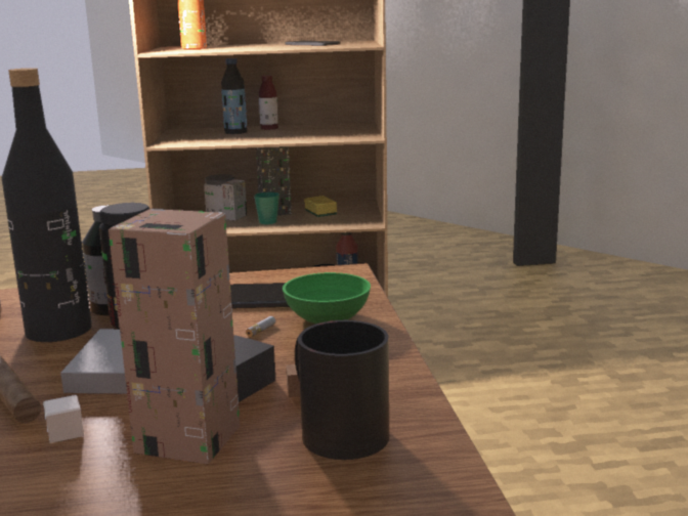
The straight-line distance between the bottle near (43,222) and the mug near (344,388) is 0.427m.
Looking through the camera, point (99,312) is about 1.021m away.
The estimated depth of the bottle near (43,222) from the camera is 0.904m.
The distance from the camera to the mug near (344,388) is 0.671m.
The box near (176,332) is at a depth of 0.658m.
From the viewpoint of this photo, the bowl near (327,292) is 1.029m away.
